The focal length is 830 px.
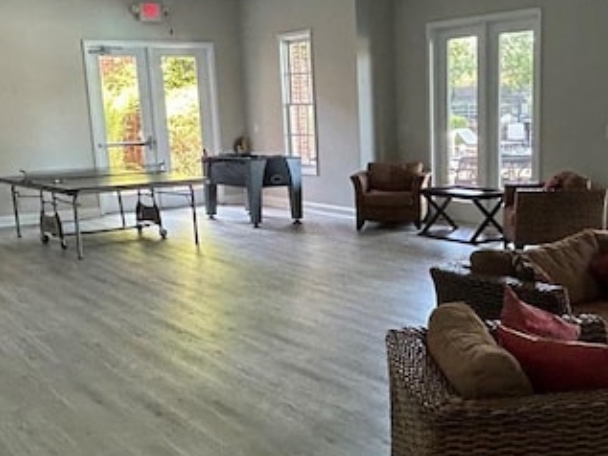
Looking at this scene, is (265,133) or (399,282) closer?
(399,282)

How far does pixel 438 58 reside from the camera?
30.0 feet

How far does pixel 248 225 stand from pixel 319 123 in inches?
64.5

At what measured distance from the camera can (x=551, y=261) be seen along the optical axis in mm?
3807

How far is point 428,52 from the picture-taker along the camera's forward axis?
917 centimetres

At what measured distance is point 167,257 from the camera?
7756mm

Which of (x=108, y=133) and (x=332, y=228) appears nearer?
(x=332, y=228)

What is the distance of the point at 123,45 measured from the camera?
427 inches

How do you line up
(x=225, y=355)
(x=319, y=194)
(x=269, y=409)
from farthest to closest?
(x=319, y=194)
(x=225, y=355)
(x=269, y=409)

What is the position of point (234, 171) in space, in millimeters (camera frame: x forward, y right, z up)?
(9453, -743, 614)

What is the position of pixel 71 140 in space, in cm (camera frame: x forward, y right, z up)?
(1061, -277, 103)

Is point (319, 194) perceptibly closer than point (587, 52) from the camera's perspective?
No

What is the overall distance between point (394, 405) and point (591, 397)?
75 cm

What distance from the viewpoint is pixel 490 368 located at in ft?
6.95

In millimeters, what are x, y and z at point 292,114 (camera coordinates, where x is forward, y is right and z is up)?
(10900, -122, 1450)

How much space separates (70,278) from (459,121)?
438 cm

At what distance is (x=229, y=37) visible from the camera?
1154 cm

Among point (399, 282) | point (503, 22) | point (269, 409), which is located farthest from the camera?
point (503, 22)

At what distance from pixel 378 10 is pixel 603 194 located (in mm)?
3901

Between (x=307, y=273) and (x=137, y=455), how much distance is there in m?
3.55

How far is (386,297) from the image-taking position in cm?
581

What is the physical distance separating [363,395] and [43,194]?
6.63 m

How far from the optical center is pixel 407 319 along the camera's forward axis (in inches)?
205
